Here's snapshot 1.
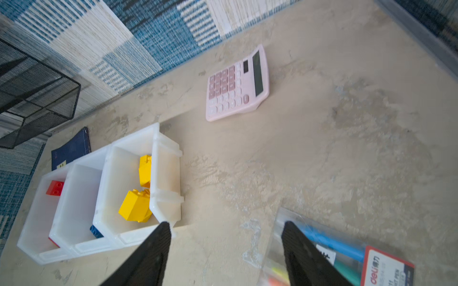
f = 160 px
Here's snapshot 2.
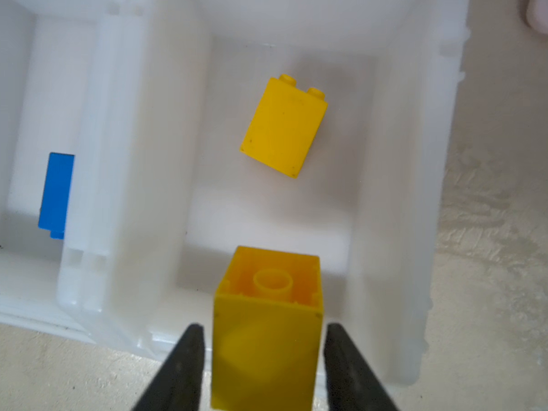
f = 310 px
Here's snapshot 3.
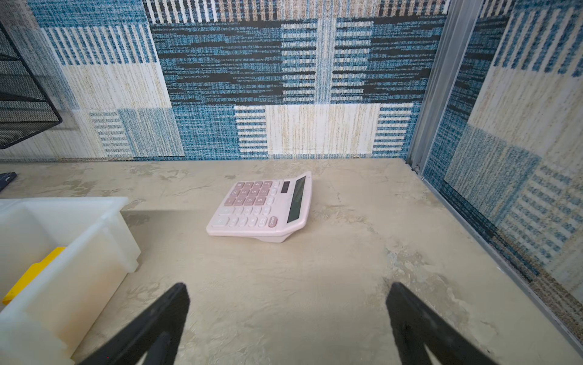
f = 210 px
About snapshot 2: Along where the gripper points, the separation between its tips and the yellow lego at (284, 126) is 8 centimetres.
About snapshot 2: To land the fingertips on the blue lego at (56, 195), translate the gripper 11 centimetres to the left, 0 centimetres up and 8 centimetres forward.
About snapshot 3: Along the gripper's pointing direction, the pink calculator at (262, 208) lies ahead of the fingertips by 19 centimetres.
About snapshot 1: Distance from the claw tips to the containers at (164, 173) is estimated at 22 centimetres.
